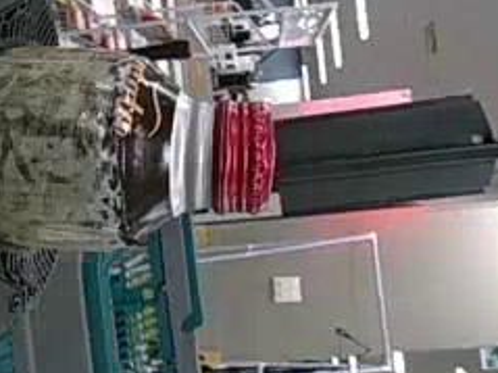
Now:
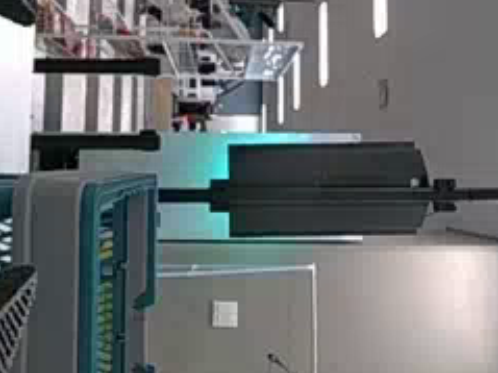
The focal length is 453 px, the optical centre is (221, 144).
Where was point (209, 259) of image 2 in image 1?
[265, 237]
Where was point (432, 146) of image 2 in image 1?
[491, 91]
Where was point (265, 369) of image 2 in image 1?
[335, 343]
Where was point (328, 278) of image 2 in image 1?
[391, 244]
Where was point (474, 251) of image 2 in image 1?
out of view
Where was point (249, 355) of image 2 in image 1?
[315, 328]
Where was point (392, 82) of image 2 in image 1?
[438, 24]
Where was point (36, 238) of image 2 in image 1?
[36, 320]
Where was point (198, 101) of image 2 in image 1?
[237, 71]
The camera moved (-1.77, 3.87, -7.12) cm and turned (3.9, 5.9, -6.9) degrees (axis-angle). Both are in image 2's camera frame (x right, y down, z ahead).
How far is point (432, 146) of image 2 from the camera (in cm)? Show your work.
In image 1: (491, 91)
Lens distortion: small
Without the rotation = (491, 91) rotated by (-3.9, -5.9, 6.9) degrees = (433, 152)
Shift in y = 152 - 146 = 6 px, too small to triangulate
Depth: about 334.1 cm
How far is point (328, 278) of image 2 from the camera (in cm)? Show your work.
In image 1: (391, 244)
Lens distortion: small
Without the rotation = (391, 244) rotated by (-3.9, -5.9, 6.9) degrees = (328, 290)
Shift in y = 290 - 278 = 12 px
Pixels from centre = 290 - 144 = 146 px
Depth = (focal length * move down - pixels from centre * move ahead) / shift = (453 * 3.87 - 146 * (-7.12)) / 12 = (1753.11 - (-1039.52)) / 12 = 2792.63 / 12 = 232.7 cm
